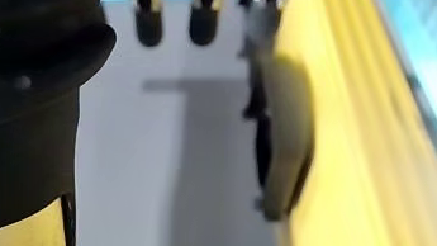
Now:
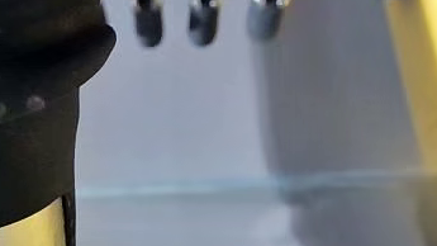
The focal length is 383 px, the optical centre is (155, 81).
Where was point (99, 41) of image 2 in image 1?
on the gripper
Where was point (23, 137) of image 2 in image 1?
on the gripper
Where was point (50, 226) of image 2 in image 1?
on the gripper
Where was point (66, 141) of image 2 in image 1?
on the gripper
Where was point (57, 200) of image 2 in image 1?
on the gripper
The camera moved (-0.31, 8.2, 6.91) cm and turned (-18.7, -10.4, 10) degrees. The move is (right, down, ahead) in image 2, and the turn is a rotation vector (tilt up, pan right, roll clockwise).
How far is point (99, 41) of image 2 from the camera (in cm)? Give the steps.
Match in image 1: it moves with the camera, so can't triangulate
Estimated depth ≈ 7.1 cm
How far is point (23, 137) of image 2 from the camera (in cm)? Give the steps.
Match in image 1: it moves with the camera, so can't triangulate
Estimated depth ≈ 6.8 cm
